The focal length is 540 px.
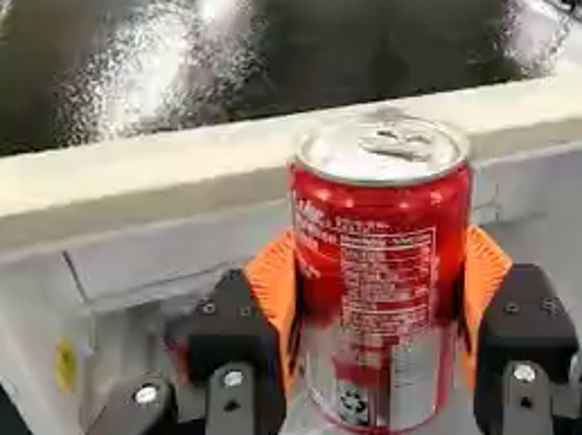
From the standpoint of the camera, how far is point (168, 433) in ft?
0.43

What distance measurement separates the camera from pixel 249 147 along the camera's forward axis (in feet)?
0.95

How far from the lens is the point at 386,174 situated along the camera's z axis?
14.3cm

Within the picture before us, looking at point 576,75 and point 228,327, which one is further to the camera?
point 576,75

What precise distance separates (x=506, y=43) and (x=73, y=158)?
0.992 feet

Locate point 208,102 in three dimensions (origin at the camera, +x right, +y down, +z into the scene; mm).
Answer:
(-49, -71, 337)

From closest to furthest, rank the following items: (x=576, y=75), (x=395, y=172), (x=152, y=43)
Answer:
1. (x=395, y=172)
2. (x=576, y=75)
3. (x=152, y=43)

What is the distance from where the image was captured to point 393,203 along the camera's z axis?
142 millimetres

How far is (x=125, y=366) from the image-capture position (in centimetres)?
52.3

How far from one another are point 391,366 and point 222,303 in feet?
0.19

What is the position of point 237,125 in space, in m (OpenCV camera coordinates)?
(-0.029, -0.053, 0.310)

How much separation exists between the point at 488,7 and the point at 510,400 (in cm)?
41.3

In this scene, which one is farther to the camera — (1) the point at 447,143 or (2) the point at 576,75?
(2) the point at 576,75

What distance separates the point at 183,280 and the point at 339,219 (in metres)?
0.28

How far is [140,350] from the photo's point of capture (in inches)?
22.89

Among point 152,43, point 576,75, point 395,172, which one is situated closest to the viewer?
point 395,172

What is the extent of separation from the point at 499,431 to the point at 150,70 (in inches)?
12.87

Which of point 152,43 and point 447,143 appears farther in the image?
point 152,43

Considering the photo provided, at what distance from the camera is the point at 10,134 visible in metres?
0.32

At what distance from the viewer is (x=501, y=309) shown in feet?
0.47

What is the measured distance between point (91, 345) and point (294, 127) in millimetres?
245

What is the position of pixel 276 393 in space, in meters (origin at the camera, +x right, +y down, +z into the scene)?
(-0.003, 0.044, 0.146)

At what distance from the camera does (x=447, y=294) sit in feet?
0.54
